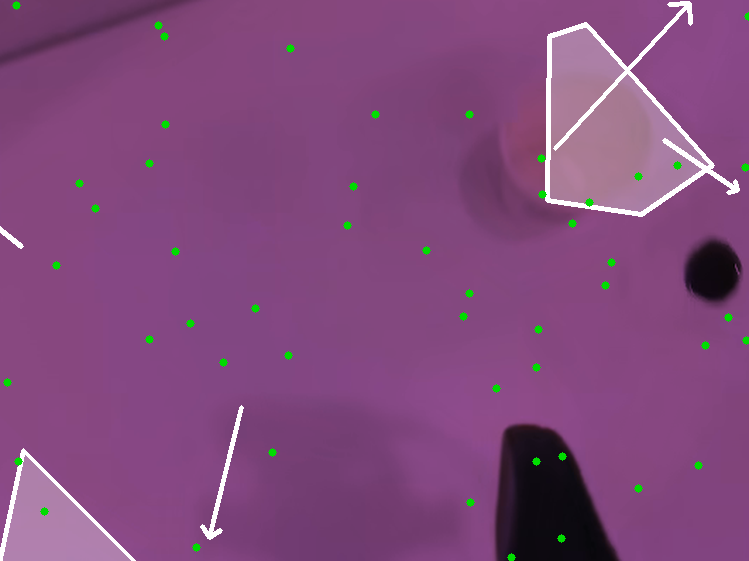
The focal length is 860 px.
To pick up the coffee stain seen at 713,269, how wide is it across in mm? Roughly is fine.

about 39 millimeters

